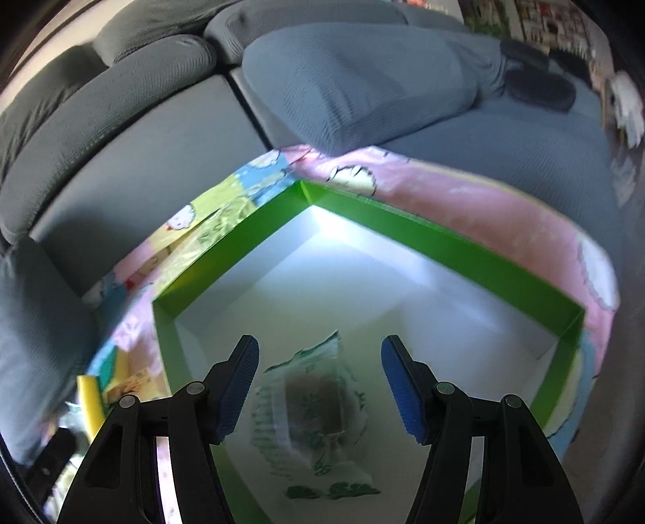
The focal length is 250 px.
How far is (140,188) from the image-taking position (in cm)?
42.5

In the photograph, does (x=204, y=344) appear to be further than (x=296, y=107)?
No

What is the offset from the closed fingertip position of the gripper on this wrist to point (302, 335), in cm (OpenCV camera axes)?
(-1.7, 1.5, 8.0)

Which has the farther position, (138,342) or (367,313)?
(138,342)

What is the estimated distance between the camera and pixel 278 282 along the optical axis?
0.26m

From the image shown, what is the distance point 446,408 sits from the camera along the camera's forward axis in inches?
2.53

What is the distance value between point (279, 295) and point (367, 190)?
0.23 meters

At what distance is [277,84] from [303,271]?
0.39m

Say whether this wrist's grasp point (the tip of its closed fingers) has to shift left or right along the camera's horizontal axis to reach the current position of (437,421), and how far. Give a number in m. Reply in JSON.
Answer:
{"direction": "right", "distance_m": 0.037}

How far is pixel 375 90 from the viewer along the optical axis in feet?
1.27

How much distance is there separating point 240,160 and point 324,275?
42.9 centimetres

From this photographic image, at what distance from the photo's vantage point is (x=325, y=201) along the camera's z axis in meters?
0.24

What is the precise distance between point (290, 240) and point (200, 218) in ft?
1.04

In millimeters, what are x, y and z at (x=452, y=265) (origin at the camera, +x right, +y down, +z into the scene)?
(93, -7, 157)

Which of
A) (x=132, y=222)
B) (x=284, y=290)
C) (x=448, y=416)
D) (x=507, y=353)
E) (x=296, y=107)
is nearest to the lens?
(x=448, y=416)

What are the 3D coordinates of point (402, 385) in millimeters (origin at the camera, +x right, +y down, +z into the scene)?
(31, 42, 85)

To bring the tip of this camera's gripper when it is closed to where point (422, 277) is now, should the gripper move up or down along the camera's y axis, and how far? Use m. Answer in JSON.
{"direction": "up", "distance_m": 0.035}

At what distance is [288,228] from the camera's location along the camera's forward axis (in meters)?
0.27

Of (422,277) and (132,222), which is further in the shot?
(132,222)

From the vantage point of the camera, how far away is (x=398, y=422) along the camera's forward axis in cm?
13.6

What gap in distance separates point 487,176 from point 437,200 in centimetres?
12.8

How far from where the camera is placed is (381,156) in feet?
1.32

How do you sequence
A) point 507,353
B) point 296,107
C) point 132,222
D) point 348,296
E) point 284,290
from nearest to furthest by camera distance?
point 507,353, point 348,296, point 284,290, point 296,107, point 132,222

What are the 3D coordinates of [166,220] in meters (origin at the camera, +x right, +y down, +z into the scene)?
(-0.348, -0.125, 0.474)

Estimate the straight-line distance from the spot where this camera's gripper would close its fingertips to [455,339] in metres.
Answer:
0.10

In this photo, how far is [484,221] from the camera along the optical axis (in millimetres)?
238

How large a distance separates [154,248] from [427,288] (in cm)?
52.9
